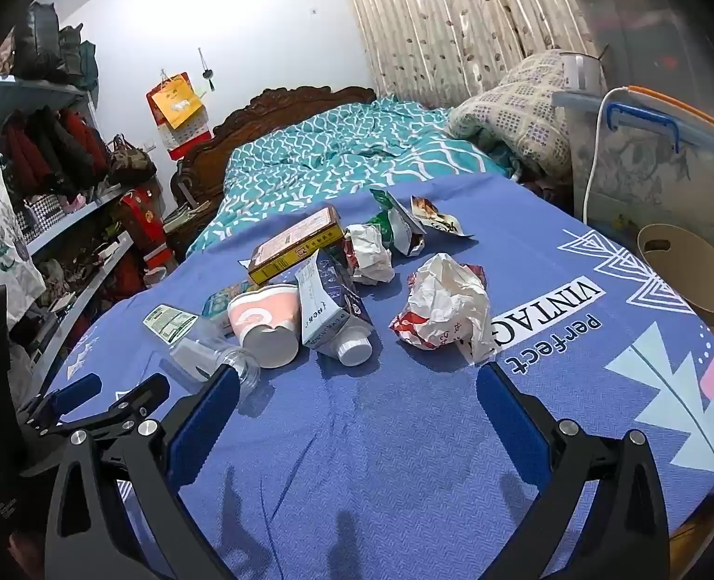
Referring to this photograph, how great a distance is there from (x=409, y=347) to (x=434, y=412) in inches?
2.68

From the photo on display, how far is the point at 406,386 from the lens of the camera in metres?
0.210

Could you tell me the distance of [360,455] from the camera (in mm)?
173

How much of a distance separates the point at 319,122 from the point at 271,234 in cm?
167.2

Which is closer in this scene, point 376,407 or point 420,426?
point 420,426

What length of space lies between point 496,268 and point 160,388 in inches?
12.88

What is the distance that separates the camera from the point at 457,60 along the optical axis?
1.144 meters

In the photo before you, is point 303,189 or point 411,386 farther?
point 303,189

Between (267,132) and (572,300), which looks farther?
(267,132)

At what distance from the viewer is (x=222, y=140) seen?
180.4 cm

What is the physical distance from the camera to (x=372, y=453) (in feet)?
0.564

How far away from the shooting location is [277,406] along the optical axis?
22.3 centimetres

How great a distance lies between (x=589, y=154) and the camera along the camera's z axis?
387 mm

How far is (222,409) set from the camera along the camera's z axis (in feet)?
0.295

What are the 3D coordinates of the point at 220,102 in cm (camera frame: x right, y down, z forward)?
(-104.3, -142.7, 167.6)

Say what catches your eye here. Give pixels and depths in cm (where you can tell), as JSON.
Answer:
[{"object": "beige round bin", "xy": [685, 274]}, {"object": "blue woven cloth", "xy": [358, 456], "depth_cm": 17.2}, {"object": "crumpled paper ball", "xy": [445, 307], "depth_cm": 19.9}, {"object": "torn green foil packet", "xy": [396, 223], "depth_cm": 34.0}, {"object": "smaller crumpled paper", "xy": [370, 253], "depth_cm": 29.1}]

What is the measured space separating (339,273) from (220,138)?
7.051 ft

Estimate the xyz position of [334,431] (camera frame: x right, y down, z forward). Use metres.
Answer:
(-0.017, 0.103, 0.193)
